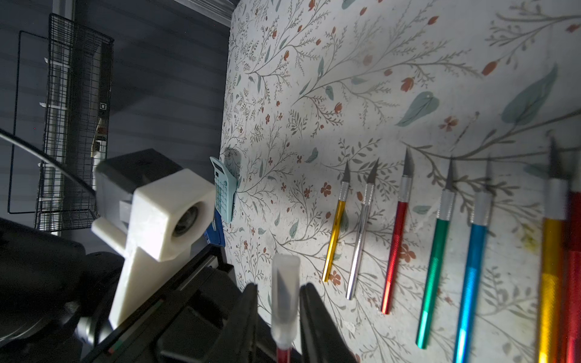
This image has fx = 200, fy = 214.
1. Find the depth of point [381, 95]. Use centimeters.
Approximately 19.9cm
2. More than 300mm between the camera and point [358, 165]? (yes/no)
No
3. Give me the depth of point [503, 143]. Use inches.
Approximately 5.1in
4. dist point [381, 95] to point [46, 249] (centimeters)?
Approximately 28.1cm
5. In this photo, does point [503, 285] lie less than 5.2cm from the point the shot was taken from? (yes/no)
No
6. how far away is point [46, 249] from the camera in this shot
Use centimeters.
Approximately 12.7cm
